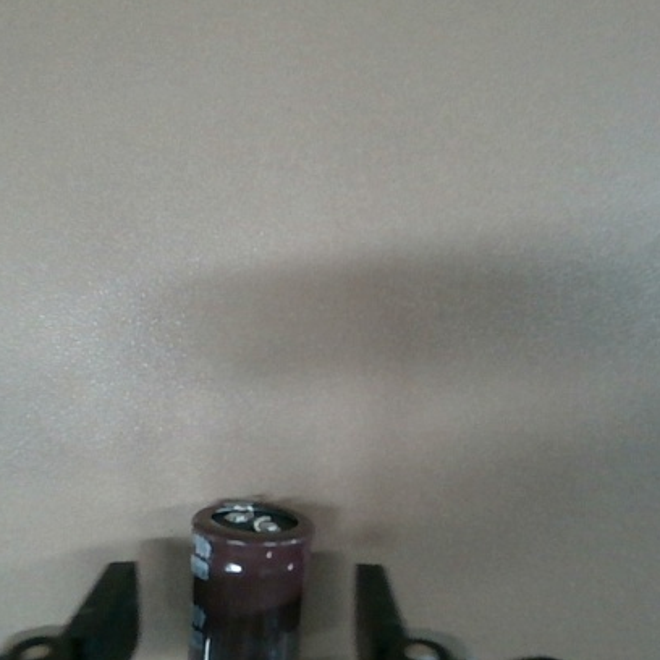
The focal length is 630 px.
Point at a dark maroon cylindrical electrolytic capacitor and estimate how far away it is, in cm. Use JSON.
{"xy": [251, 545], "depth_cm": 14.1}
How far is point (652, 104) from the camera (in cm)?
15.4
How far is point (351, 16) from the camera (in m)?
0.157
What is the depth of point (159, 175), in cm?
16.3
